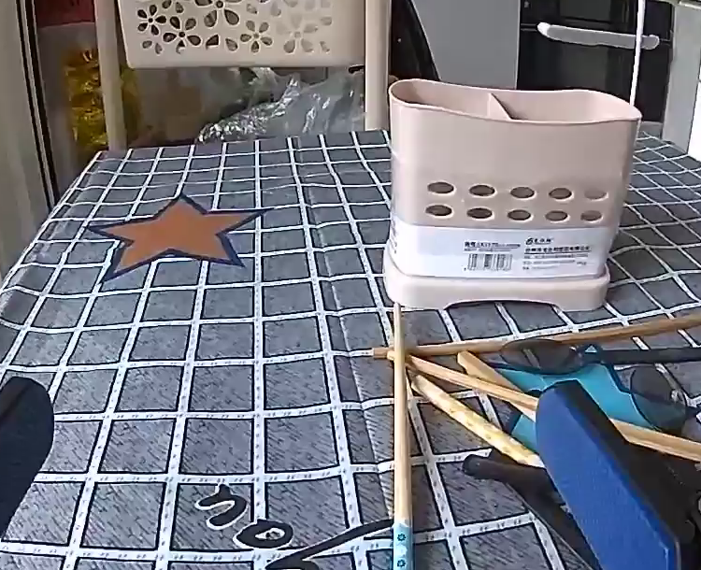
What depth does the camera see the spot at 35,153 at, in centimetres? 71.0
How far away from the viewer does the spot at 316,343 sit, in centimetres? 33.8
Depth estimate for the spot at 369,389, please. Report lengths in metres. 0.306
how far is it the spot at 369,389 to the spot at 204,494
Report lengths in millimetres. 106
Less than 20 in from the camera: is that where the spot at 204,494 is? Yes.
